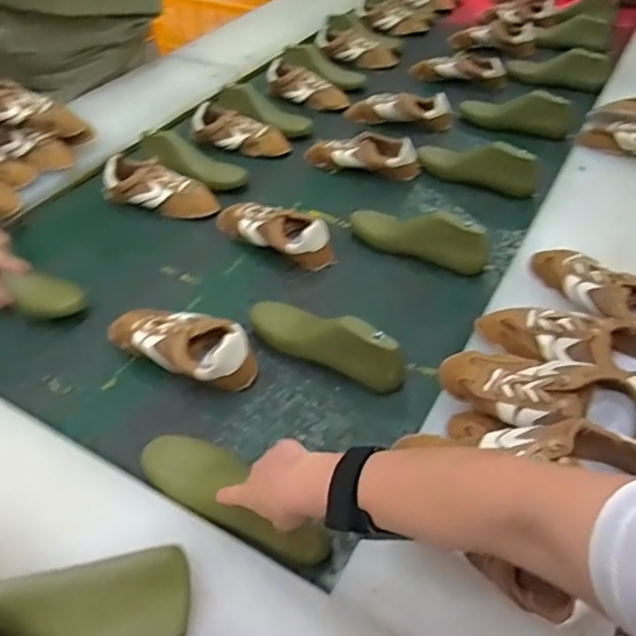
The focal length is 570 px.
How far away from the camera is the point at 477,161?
1148 mm

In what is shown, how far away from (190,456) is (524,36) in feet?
5.083

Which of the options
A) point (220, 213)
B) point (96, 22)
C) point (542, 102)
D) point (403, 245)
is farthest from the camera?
point (96, 22)

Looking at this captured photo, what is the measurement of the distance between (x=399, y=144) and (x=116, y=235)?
58.0 centimetres

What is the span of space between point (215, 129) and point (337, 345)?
717 millimetres

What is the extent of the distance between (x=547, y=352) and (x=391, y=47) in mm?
1222

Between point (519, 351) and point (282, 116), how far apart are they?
811mm

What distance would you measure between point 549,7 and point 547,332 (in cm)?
149.1

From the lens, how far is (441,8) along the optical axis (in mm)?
1939

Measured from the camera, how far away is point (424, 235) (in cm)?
93.6

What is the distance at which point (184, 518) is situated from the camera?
2.008 feet

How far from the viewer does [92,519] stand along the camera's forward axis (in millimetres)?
618

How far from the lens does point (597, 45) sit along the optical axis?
162.6cm

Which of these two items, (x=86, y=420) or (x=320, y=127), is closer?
(x=86, y=420)

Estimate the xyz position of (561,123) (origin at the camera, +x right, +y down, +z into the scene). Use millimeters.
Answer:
(536, -430, 1266)

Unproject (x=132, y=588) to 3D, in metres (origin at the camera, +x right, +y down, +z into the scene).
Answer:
(-0.167, 0.244, 0.519)

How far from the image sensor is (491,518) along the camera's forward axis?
1.154ft

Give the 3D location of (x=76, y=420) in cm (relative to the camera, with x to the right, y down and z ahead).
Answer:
(-32.6, 13.8, 77.7)

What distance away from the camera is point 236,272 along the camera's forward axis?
3.148ft

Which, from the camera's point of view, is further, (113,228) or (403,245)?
(113,228)

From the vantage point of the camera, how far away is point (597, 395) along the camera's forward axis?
0.629 meters

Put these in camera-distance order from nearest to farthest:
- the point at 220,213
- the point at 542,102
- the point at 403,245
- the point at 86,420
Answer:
1. the point at 86,420
2. the point at 403,245
3. the point at 220,213
4. the point at 542,102

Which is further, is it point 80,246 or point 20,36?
point 20,36
